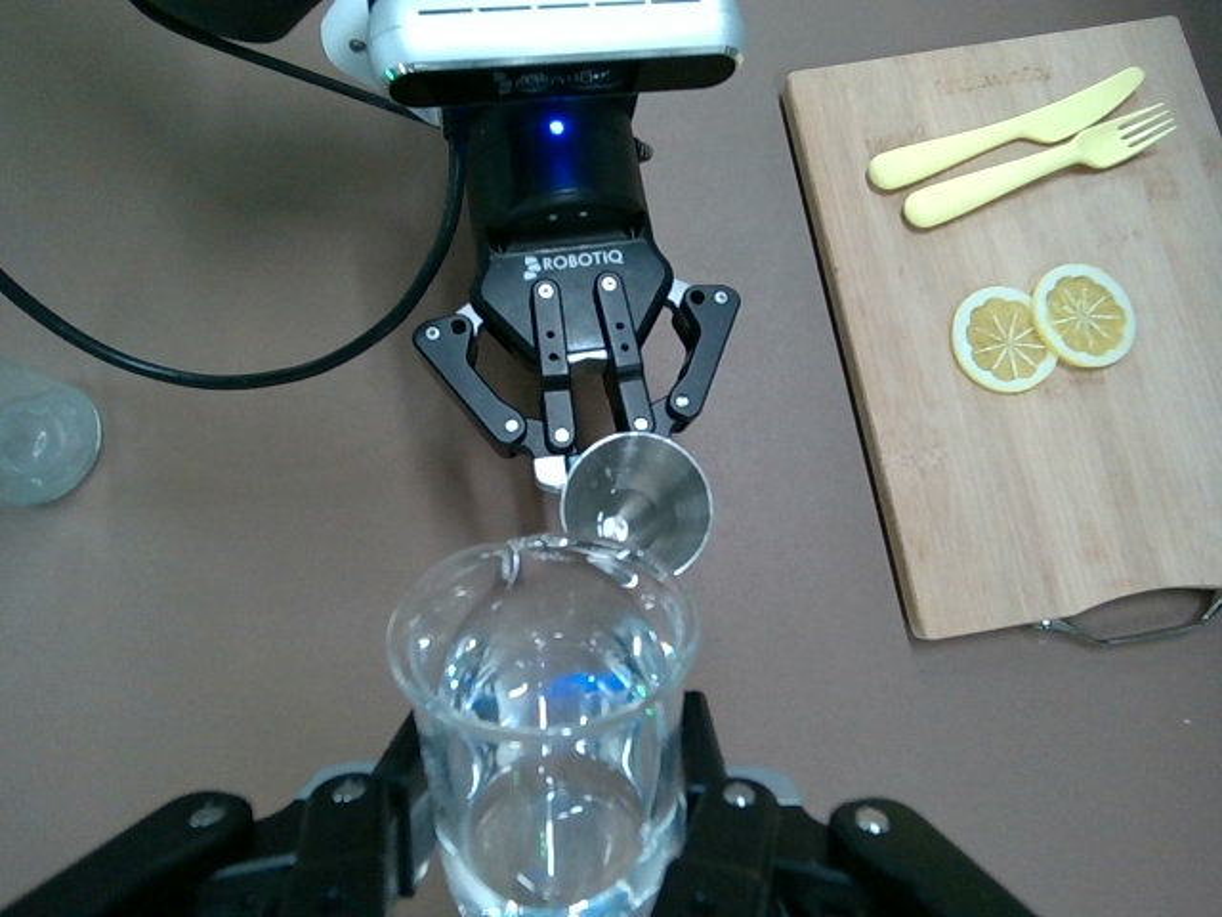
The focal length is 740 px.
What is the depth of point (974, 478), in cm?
38.1
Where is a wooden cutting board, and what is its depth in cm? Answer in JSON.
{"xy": [1062, 497], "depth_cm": 37.9}
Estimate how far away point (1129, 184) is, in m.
0.41
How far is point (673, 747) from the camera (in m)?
0.13
